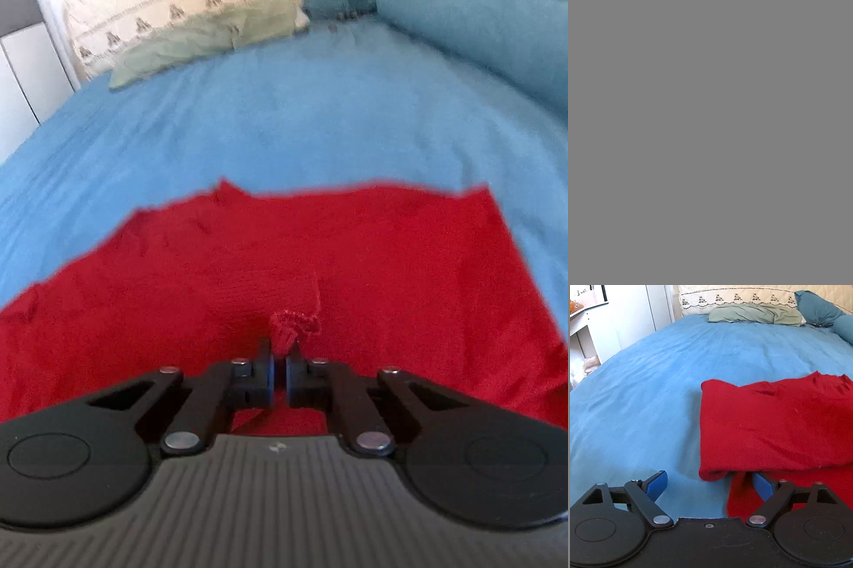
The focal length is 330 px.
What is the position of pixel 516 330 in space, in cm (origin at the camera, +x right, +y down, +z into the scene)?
(12.5, 2.6, 14.0)

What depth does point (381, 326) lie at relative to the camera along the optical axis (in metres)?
0.16

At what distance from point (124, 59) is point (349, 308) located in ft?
3.58

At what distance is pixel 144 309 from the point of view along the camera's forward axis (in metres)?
0.18

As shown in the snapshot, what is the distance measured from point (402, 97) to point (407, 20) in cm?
46.4

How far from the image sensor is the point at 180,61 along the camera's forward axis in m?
0.74

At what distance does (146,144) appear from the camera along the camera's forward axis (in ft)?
1.31

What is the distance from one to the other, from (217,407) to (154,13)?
1.45 m

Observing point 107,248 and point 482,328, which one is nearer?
point 482,328

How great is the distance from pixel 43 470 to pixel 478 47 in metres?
0.64

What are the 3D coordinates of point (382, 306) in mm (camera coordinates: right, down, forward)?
(53, 12, 171)

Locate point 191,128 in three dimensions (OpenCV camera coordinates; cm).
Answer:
(-12.8, -21.6, 40.2)

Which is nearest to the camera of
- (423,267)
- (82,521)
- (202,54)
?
(82,521)

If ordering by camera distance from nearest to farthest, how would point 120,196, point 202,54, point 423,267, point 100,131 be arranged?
point 423,267 < point 120,196 < point 100,131 < point 202,54

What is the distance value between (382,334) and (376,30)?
0.94 meters

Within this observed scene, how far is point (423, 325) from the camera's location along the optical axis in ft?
0.52

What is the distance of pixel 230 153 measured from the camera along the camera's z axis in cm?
32.1

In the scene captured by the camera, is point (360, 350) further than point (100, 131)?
No

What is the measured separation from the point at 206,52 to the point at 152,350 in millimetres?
907

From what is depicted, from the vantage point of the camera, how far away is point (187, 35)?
0.73m

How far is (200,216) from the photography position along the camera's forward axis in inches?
9.87

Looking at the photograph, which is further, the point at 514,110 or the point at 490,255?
the point at 514,110

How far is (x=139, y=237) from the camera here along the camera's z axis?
0.821 ft
